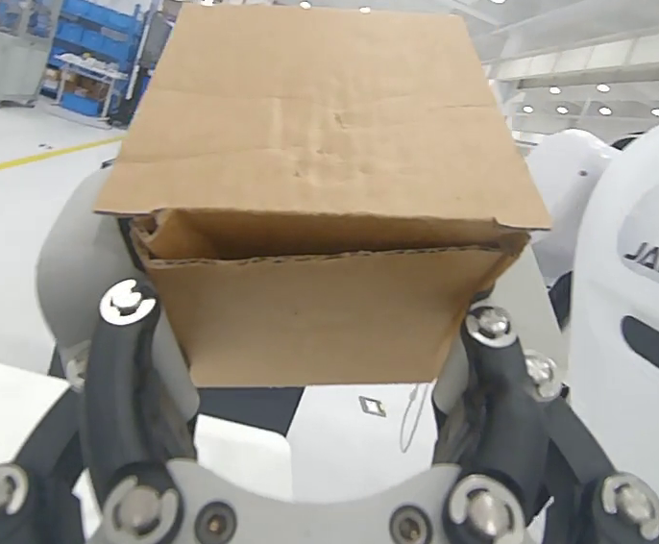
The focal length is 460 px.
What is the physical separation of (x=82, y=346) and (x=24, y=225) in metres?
3.243

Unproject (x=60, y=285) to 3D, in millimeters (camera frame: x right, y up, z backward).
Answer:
(-50, -3, -83)

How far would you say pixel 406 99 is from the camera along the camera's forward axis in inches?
3.88

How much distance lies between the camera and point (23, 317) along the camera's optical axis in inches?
77.63

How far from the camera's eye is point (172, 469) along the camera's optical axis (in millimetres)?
69

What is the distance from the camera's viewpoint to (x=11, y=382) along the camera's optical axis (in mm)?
689

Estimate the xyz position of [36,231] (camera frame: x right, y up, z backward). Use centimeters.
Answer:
(-181.2, 24.0, -272.5)

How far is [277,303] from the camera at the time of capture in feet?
0.335

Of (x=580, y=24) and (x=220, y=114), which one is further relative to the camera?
(x=580, y=24)

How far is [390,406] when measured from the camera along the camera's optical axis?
2424 millimetres

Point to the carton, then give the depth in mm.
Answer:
(318,144), 89 mm

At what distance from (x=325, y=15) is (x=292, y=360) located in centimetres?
9.4

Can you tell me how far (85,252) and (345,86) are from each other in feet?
0.211

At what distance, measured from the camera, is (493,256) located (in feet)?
0.294

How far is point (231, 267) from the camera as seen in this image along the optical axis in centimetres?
8.9

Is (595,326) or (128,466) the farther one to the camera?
(595,326)

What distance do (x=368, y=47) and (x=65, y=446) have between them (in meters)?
0.108

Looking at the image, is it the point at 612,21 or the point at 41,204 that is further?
the point at 612,21
